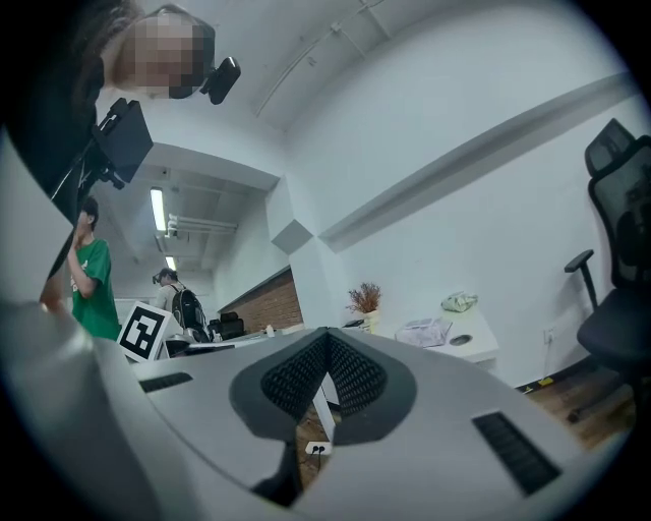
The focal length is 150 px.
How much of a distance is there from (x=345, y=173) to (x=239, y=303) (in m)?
3.690

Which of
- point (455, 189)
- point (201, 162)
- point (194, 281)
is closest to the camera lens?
point (455, 189)

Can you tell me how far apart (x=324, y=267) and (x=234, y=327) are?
9.341ft

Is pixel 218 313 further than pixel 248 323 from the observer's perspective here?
Yes

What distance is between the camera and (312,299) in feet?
4.105

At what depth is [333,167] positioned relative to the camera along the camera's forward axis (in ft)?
3.811

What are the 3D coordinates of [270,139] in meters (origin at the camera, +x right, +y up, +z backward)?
(-0.689, 1.408, -1.528)

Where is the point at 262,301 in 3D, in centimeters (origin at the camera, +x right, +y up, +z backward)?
(-110.3, -77.5, -246.9)

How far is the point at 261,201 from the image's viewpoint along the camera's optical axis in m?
2.258

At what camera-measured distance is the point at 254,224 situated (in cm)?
241.0

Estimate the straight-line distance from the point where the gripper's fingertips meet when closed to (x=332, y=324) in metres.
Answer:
1.090

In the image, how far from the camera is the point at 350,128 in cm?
104.4

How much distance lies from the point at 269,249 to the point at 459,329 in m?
2.048

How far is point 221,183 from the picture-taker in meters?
2.345

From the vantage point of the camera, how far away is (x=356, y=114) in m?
1.003

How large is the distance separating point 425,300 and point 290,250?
1196 mm

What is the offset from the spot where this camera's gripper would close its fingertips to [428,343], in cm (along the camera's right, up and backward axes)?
(31.2, -20.8, -27.0)

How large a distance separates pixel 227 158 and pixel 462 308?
6.075ft

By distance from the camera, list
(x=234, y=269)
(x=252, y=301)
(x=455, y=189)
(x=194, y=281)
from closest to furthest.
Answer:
(x=455, y=189), (x=252, y=301), (x=234, y=269), (x=194, y=281)

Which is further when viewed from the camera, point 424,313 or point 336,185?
point 336,185

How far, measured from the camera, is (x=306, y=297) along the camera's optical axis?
131.2cm

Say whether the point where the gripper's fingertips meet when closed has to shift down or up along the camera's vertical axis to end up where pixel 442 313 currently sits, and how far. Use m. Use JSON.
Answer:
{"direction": "down", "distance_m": 0.223}

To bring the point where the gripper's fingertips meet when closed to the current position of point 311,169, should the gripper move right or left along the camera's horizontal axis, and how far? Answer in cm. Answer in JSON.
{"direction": "left", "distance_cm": 13.9}

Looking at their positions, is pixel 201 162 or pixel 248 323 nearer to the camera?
pixel 201 162

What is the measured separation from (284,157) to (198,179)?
1.859 meters

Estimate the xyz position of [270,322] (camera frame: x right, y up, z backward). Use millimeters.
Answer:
(-923, -1058, -2289)

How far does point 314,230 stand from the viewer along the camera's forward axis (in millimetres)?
1271
